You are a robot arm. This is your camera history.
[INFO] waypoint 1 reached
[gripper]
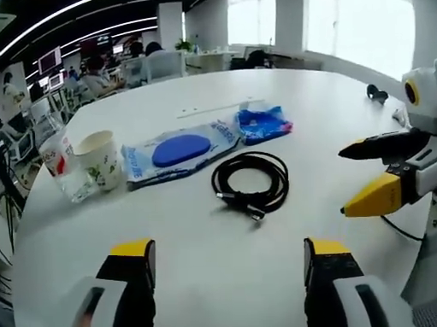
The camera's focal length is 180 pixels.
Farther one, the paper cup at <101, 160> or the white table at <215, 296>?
paper cup
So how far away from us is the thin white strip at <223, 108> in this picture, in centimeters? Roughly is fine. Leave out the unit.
51
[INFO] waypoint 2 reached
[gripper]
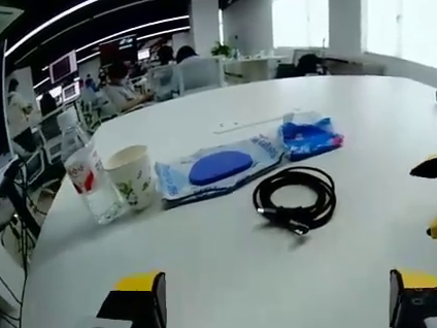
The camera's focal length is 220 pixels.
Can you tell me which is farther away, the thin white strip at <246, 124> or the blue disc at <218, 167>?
thin white strip
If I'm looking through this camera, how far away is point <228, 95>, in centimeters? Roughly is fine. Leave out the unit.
89
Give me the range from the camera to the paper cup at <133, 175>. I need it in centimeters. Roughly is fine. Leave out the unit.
29
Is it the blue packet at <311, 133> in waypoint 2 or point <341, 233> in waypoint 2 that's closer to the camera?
point <341, 233> in waypoint 2
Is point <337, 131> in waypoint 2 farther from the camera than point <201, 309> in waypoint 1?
Yes.
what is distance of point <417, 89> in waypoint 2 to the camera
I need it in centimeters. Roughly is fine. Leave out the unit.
90
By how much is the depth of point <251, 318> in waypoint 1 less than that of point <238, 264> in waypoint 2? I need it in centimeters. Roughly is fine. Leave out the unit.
9
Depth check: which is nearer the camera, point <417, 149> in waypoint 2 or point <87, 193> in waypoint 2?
point <87, 193> in waypoint 2
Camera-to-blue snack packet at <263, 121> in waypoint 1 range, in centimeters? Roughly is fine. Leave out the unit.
39
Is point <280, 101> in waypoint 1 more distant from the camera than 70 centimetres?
No.
